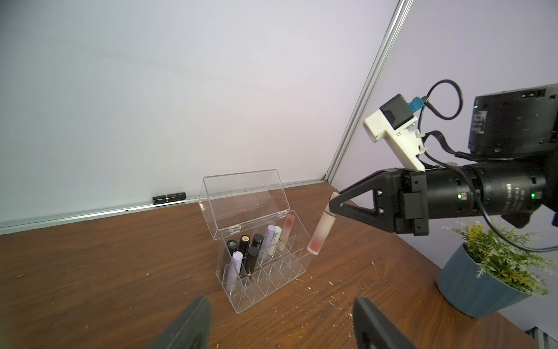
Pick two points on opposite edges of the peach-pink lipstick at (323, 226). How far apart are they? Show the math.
Actual size ≈ 6.6 cm
Endpoints: (311, 253), (330, 212)
Apparent size = sqrt((330 - 311)^2 + (253 - 212)^2) = 45 px
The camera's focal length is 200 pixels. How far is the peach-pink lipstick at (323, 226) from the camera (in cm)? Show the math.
Depth = focal length * actual size / apparent size = 200 * 6.6 / 45 = 29.3 cm
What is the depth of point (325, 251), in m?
0.513
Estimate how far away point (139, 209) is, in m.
0.466
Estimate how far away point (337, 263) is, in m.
0.488
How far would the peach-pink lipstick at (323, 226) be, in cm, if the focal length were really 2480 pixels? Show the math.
Depth = focal length * actual size / apparent size = 2480 * 6.6 / 45 = 363.7 cm
